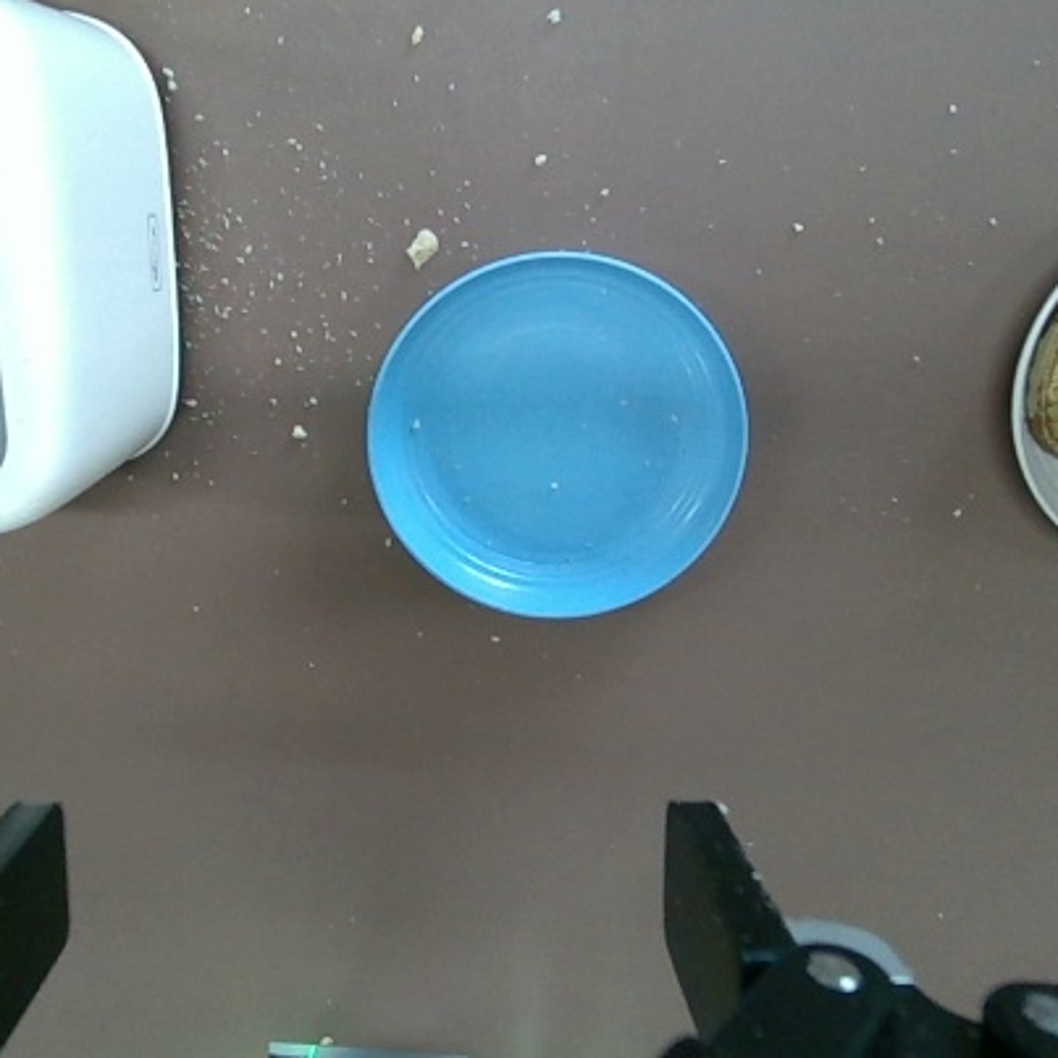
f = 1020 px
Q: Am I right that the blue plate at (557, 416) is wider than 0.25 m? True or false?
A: false
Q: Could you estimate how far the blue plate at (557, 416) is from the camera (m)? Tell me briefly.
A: The blue plate at (557, 416) sits about 0.549 m away.
